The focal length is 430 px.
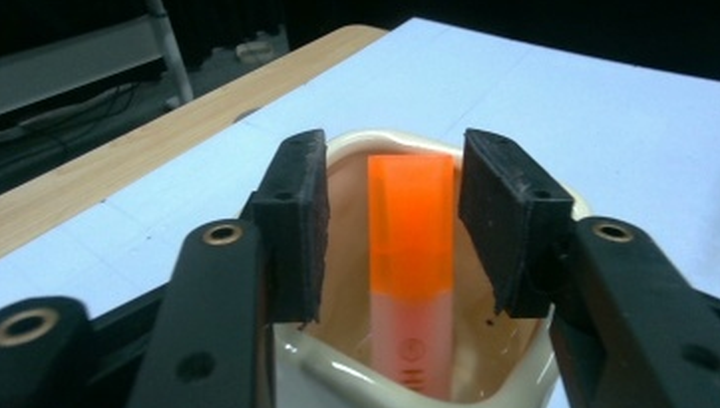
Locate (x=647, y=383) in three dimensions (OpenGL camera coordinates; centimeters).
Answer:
(3.5, -2.2, -5.1)

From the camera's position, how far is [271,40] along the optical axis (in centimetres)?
223.5

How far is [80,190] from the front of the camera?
0.32m

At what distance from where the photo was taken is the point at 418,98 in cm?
37.9

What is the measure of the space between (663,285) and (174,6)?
2.09 metres

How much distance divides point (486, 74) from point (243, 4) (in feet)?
6.46

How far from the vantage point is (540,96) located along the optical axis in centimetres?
37.4

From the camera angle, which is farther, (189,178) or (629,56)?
(629,56)

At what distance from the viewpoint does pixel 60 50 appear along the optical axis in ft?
4.46

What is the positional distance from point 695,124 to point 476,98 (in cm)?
17.3

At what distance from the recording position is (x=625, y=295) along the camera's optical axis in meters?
0.06

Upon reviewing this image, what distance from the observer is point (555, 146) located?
12.45 inches

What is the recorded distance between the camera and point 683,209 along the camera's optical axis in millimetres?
260

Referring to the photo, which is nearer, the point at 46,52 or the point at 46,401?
the point at 46,401

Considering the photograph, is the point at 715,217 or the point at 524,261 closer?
the point at 524,261

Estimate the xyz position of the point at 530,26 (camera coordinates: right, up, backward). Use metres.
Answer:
(0.370, 0.386, -0.918)

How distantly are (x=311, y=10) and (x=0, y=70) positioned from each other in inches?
36.16

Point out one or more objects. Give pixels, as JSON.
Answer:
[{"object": "orange highlighter", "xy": [408, 255]}]
